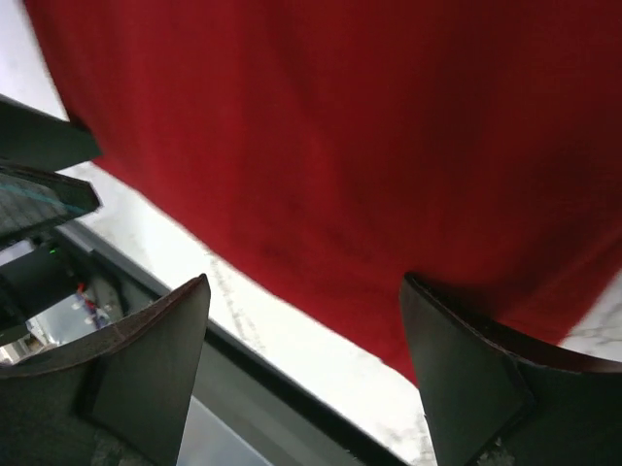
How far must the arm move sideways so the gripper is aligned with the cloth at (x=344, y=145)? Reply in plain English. The side-to-side move that centers the gripper on the cloth at (x=344, y=145) is 1.4 cm to the right.
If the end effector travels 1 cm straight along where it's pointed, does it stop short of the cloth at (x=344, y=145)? yes
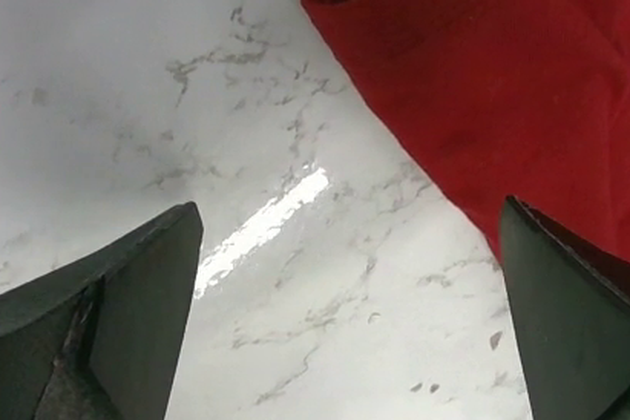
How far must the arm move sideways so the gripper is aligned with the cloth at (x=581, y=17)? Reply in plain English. The side-to-side move that centers the gripper on the cloth at (x=581, y=17) is 7.2 cm to the right.
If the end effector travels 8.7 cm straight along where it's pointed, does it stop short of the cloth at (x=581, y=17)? no
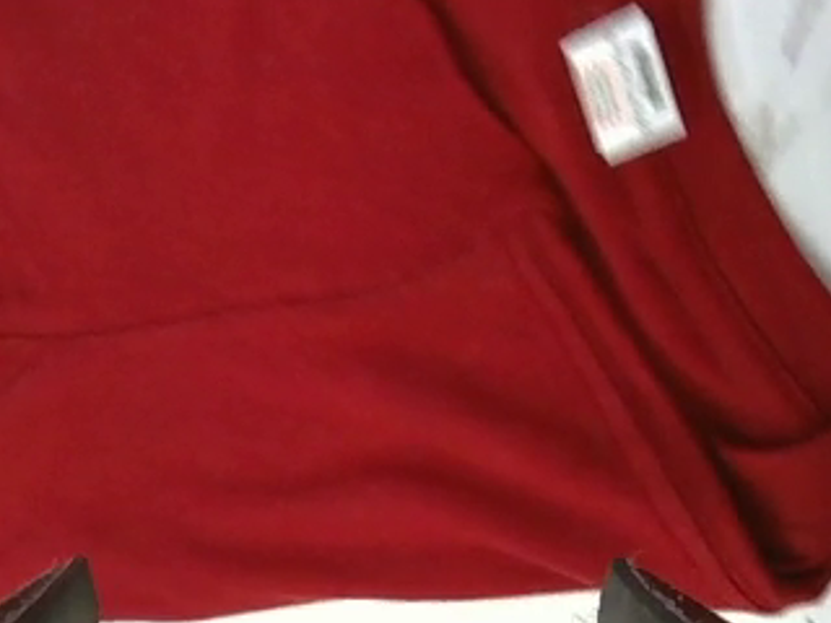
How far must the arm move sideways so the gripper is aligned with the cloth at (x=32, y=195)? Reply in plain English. The side-to-side move that centers the gripper on the cloth at (x=32, y=195) is 10.1 cm to the left.
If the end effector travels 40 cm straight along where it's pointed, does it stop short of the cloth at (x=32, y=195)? no
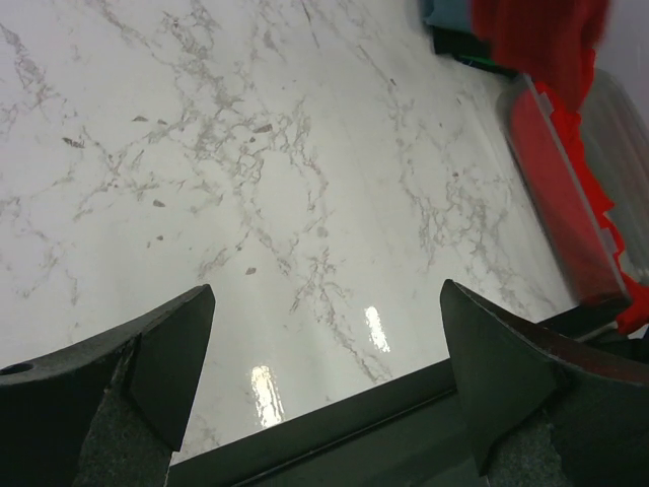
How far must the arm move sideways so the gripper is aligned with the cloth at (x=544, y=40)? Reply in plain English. The side-to-side move that centers the gripper on the cloth at (x=544, y=40) is 21.5 cm to the right.
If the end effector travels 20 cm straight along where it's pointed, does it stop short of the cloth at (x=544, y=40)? yes
